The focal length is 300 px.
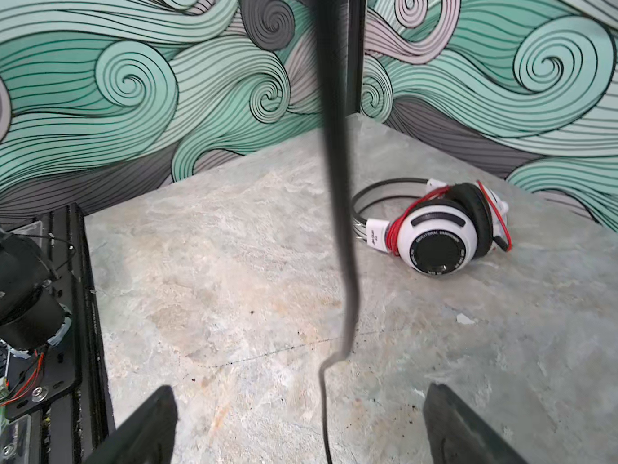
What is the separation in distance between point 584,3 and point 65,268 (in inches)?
34.25

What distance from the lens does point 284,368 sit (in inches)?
14.06

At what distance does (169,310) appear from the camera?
0.422m

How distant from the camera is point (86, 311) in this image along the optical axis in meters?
0.424

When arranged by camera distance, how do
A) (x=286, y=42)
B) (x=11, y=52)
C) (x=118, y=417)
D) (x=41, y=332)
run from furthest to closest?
1. (x=286, y=42)
2. (x=11, y=52)
3. (x=41, y=332)
4. (x=118, y=417)

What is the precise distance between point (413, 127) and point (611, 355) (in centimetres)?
55.6

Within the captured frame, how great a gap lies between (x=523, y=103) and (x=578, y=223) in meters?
0.213

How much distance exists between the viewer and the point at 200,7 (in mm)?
576

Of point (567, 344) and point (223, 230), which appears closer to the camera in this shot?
point (567, 344)

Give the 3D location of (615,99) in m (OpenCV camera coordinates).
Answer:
(0.442, -0.180, 0.449)

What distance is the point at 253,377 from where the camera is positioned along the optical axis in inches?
13.86

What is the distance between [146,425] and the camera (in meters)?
0.072

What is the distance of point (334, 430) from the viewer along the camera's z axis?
0.311 metres

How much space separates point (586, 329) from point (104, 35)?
82.7 cm

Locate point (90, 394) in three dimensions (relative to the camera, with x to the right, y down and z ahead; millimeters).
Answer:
(-253, 176, 345)

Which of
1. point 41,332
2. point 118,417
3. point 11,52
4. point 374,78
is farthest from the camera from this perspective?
point 374,78

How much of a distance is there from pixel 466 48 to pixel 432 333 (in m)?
0.517

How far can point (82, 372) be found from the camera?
1.187ft

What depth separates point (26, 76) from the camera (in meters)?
0.488

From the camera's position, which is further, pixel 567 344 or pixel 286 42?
pixel 286 42

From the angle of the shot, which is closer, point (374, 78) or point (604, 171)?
point (604, 171)

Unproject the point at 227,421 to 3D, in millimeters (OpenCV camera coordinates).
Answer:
(-86, 187, 321)

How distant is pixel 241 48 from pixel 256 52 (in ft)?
0.118
